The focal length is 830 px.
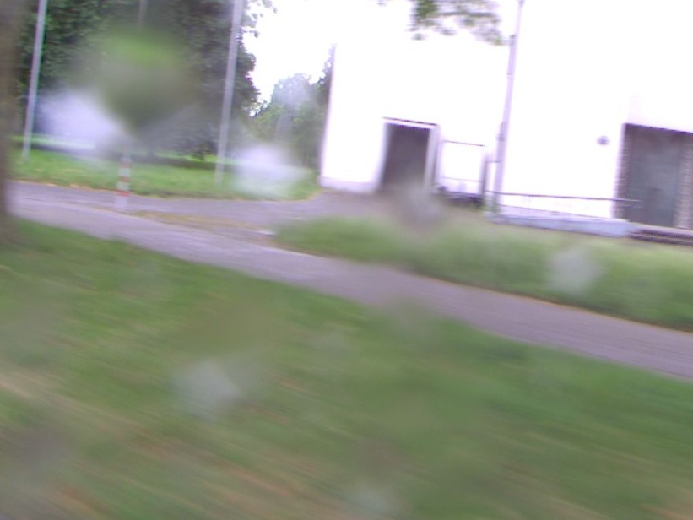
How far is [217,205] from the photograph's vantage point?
2142 cm

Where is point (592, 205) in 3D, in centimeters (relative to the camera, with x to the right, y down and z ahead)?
(785, -165, 2587)

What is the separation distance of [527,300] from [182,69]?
25821 mm

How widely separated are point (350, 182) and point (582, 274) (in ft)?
79.0

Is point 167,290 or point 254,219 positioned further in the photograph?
point 254,219

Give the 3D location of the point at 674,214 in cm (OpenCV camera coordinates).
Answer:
(1106, -142, 2671)

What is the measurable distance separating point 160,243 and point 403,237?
3.77 m

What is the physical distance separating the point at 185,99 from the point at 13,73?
25.0 metres

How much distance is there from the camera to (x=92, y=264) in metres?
9.23

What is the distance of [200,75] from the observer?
33.9 m

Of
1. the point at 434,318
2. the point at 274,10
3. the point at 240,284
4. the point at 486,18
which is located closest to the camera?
the point at 434,318

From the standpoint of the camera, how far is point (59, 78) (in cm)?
3605

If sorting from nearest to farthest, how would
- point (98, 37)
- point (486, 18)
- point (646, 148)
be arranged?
1. point (486, 18)
2. point (646, 148)
3. point (98, 37)

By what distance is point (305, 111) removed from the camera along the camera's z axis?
77.5m

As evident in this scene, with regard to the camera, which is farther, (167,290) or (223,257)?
(223,257)

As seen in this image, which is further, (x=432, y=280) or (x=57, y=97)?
(x=57, y=97)

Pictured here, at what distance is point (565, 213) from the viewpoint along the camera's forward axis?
2600 cm

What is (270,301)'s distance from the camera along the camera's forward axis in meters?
8.06

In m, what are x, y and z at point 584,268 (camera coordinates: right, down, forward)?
(3.45, 0.13, 11.77)

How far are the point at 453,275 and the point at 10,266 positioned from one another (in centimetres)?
511

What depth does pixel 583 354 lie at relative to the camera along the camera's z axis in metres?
6.66

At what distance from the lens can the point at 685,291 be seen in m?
9.75

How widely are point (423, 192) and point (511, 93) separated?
705 cm
